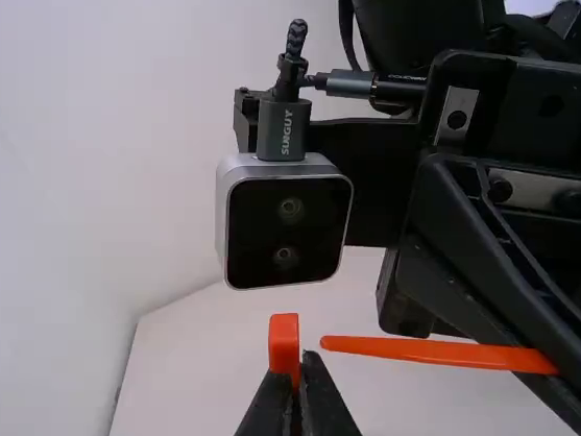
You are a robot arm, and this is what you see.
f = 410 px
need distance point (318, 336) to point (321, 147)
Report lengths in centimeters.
56.0 centimeters

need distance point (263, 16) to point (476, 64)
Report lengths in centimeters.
74.7 centimeters

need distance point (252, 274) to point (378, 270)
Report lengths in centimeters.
64.7 centimeters

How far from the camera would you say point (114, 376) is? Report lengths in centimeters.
That's 76.5 centimeters.

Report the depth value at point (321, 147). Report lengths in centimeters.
Point (321, 147) sits about 14.3 centimeters away.

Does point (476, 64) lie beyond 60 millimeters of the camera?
yes

